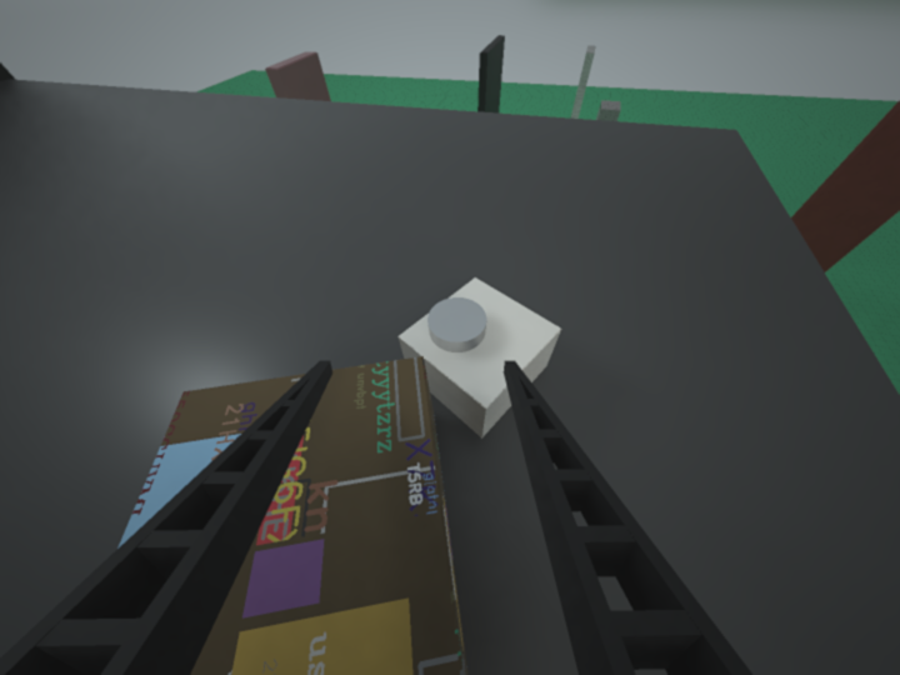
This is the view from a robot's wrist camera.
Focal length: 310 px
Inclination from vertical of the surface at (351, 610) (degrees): 90
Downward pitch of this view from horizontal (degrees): 52
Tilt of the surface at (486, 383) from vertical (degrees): 90
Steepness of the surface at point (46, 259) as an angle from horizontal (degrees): 0
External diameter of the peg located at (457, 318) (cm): 3.3
